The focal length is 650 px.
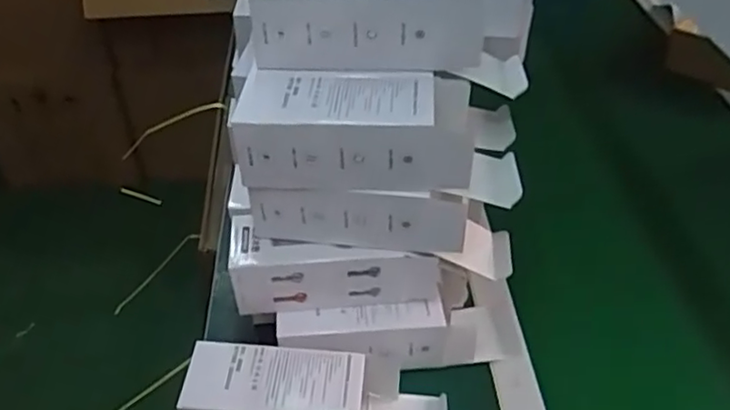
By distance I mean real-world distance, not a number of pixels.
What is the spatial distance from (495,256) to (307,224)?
0.176 metres

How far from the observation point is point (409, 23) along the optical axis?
534 mm

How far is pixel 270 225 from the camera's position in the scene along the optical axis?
609mm

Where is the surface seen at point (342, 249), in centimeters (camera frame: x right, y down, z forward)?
(-2.2, 4.1, 60.6)

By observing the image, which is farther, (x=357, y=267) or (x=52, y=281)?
(x=52, y=281)

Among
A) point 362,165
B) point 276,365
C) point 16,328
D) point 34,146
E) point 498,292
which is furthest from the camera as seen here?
point 34,146

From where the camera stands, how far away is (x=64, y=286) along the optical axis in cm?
169.1

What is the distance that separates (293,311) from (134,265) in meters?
1.327

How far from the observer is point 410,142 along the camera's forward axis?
0.517 meters

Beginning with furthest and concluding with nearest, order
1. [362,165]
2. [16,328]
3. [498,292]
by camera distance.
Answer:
[16,328] > [498,292] > [362,165]

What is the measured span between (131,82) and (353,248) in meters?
1.541

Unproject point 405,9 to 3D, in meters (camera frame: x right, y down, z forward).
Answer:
(0.031, -0.156, 0.524)

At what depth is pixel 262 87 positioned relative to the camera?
1.833ft

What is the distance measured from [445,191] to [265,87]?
177 millimetres

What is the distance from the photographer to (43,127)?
1872mm

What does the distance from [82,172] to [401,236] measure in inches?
64.97

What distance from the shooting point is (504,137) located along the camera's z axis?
62.2 cm

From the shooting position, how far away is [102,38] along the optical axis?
1806 millimetres

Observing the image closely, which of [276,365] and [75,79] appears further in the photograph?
[75,79]

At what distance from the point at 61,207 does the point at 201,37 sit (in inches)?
28.99

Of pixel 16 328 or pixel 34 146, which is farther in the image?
pixel 34 146

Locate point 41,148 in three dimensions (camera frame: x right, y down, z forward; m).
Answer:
(-0.993, -0.173, 1.922)

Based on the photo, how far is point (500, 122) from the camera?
25.43 inches
